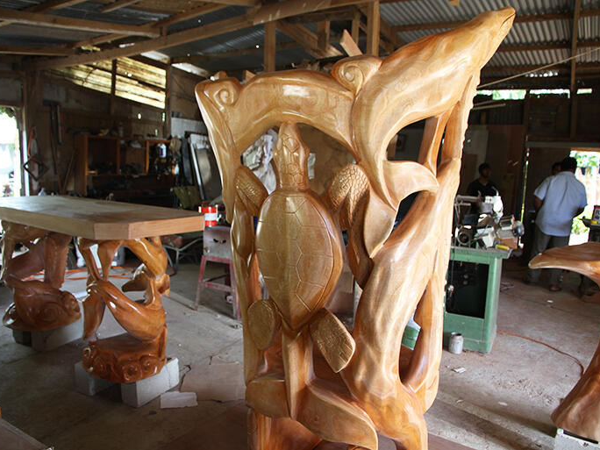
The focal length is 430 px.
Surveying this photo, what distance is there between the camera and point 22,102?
6.41m

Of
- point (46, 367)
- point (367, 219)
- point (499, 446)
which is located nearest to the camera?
point (367, 219)

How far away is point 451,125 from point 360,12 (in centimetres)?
333

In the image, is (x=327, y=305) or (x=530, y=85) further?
(x=530, y=85)

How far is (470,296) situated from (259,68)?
514 centimetres

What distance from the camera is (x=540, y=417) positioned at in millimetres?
2503

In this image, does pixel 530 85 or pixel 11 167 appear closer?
pixel 530 85

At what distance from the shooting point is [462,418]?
245 cm

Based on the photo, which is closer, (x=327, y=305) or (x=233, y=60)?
(x=327, y=305)

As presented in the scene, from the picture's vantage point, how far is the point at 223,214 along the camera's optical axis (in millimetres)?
4460

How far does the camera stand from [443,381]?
2.87 metres

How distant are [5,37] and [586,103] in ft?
25.4

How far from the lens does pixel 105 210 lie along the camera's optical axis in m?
2.58

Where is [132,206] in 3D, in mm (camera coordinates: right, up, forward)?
(-1124, 123, 2843)

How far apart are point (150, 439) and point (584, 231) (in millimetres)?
10325

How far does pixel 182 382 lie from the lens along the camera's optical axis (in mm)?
2741

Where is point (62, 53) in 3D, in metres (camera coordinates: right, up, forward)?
(-3.02, 2.18, 5.41)

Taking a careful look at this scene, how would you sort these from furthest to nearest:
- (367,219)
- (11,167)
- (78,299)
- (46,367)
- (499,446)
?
(11,167) → (78,299) → (46,367) → (499,446) → (367,219)

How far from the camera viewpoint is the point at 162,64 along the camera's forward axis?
292 inches

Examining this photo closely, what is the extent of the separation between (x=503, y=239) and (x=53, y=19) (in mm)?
4296

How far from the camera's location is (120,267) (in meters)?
5.68

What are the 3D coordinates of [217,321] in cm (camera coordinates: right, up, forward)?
(-75, -88, 386)

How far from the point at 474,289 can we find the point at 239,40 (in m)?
4.25
